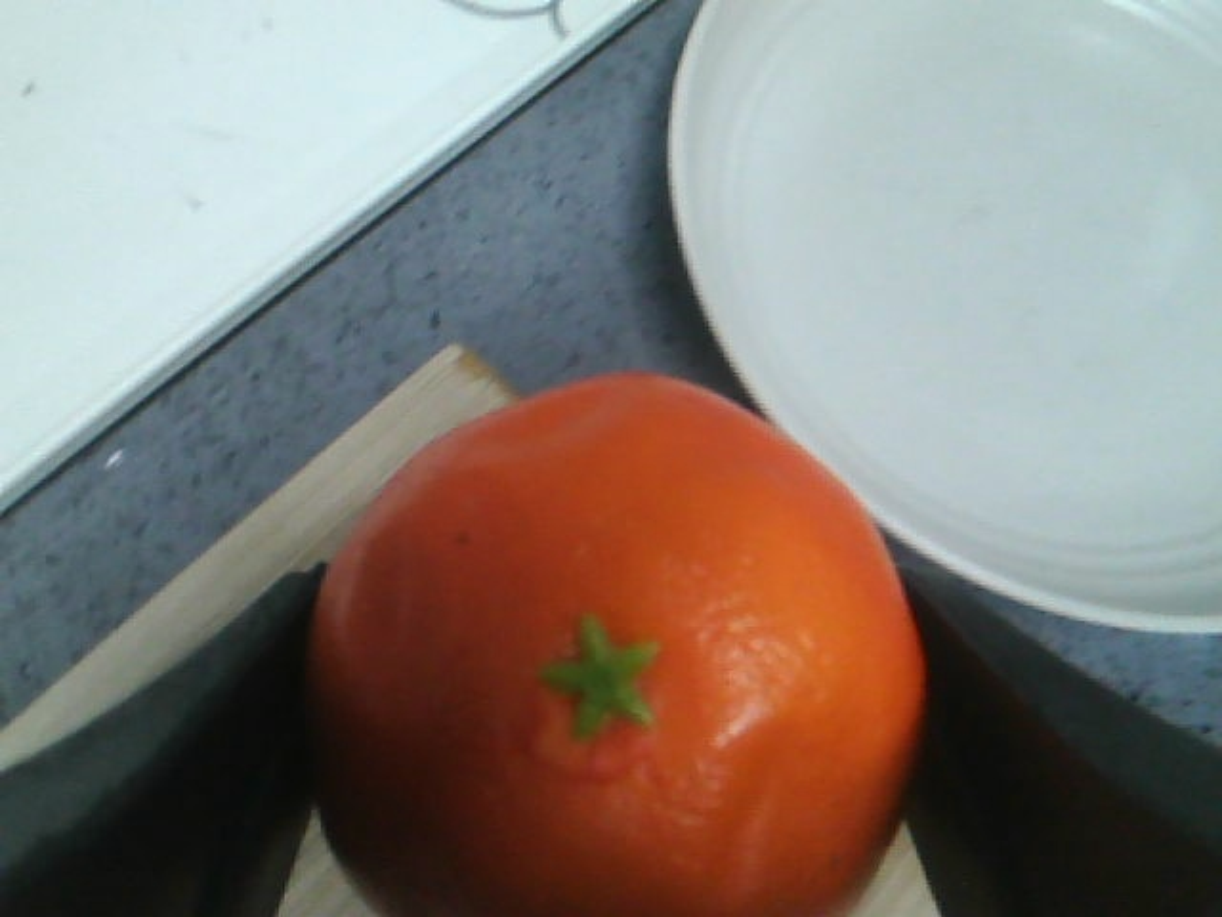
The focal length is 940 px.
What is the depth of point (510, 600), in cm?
8.7
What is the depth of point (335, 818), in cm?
9.3
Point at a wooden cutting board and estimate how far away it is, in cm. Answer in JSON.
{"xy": [308, 516], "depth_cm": 17.2}
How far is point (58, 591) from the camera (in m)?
0.177
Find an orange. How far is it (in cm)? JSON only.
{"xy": [617, 669], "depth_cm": 8.3}
